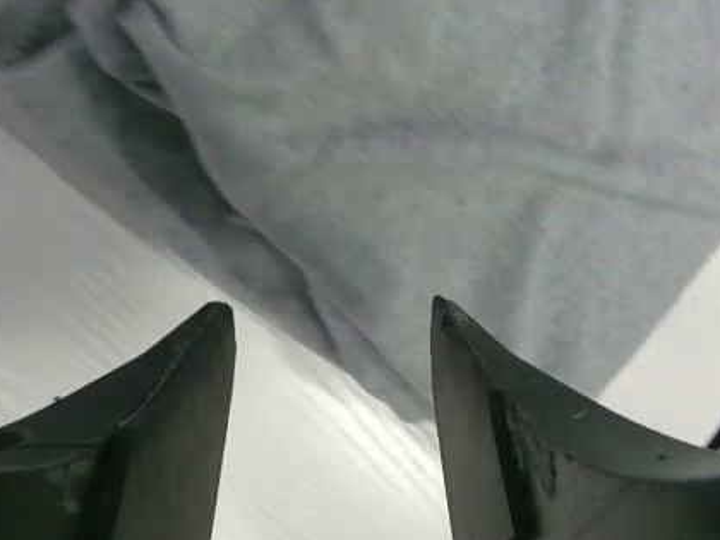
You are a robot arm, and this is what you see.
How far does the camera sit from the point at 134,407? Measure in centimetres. 9 centimetres.
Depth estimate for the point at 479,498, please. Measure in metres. It's roughly 0.10 metres from the lens.
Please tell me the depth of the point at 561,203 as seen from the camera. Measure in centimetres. Close to 24 centimetres.
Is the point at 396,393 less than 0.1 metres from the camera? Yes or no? no
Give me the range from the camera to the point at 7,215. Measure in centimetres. I'd estimate 14 centimetres.
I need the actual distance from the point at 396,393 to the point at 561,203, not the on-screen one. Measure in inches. About 3 inches.
